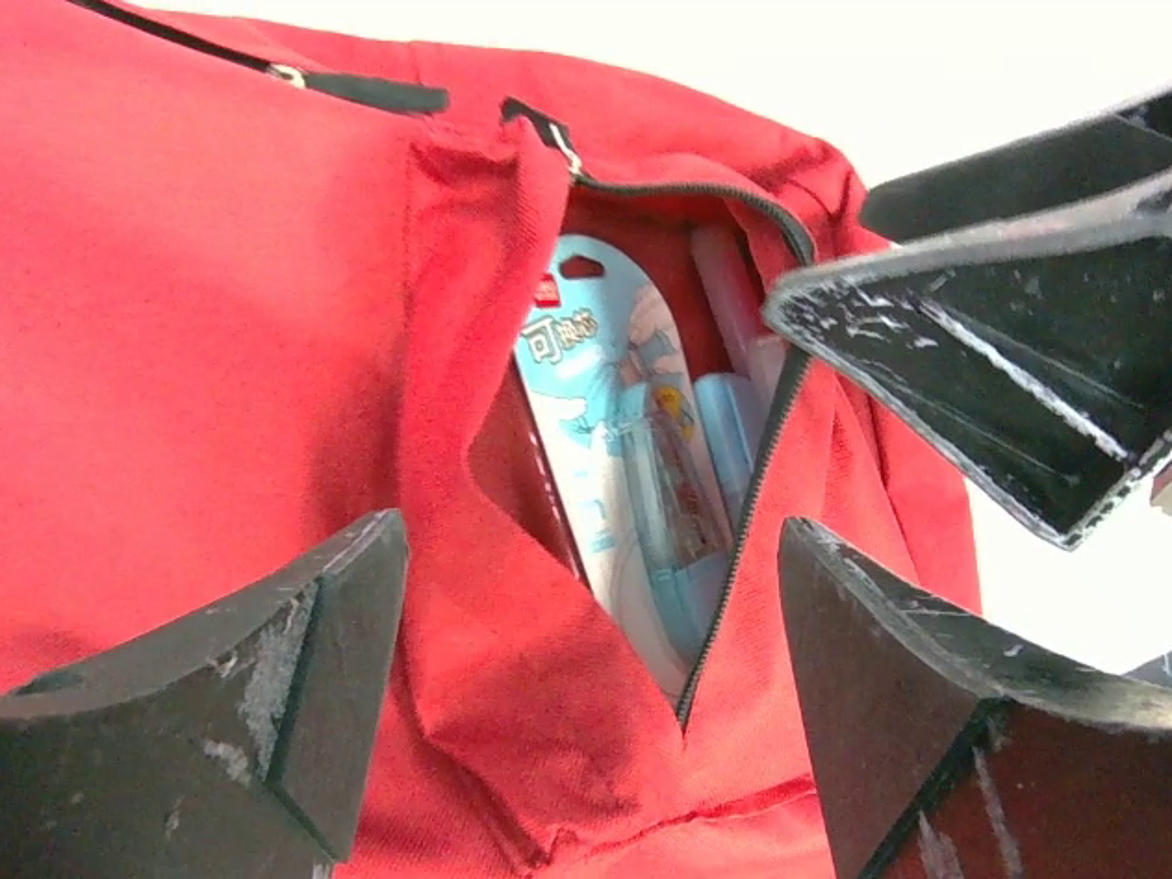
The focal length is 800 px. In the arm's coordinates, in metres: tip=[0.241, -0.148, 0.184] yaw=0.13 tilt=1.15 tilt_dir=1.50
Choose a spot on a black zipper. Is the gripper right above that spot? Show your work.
Black zipper: pixel (553, 132)
Going straight down, the gripper lands at: (495, 559)
Offset right in the picture: about 0.015 m
Offset up in the picture: about 0.125 m
Picture right, in the arm's axes = (cos(yaw), sin(yaw)) = (cos(0.13), sin(0.13)) = (0.992, 0.130)
Picture up, in the arm's axes = (-sin(yaw), cos(yaw)) = (-0.130, 0.992)
Move = offset right * picture right + offset up * picture up = 0.015 * (0.992, 0.130) + 0.125 * (-0.130, 0.992) = (-0.001, 0.126) m
Goal = tip + move = (0.241, -0.148) + (-0.001, 0.126) = (0.240, -0.022) m
Distance to move = sqrt((-0.001)^2 + 0.126^2) = 0.126 m
Lined up (within 0.02 m)? 0.126 >= 0.02, so no
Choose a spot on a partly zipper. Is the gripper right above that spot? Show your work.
Partly zipper: pixel (390, 95)
Going straight down, the gripper lands at: (495, 559)
Offset right in the picture: about -0.030 m
Offset up in the picture: about 0.136 m
Picture right, in the arm's axes = (cos(yaw), sin(yaw)) = (cos(0.13), sin(0.13)) = (0.992, 0.130)
Picture up, in the arm's axes = (-sin(yaw), cos(yaw)) = (-0.130, 0.992)
Move = offset right * picture right + offset up * picture up = -0.030 * (0.992, 0.130) + 0.136 * (-0.130, 0.992) = (-0.047, 0.131) m
Goal = tip + move = (0.241, -0.148) + (-0.047, 0.131) = (0.194, -0.017) m
Distance to move = sqrt((-0.047)^2 + 0.131^2) = 0.139 m
Lined up (within 0.02 m)? 0.139 >= 0.02, so no
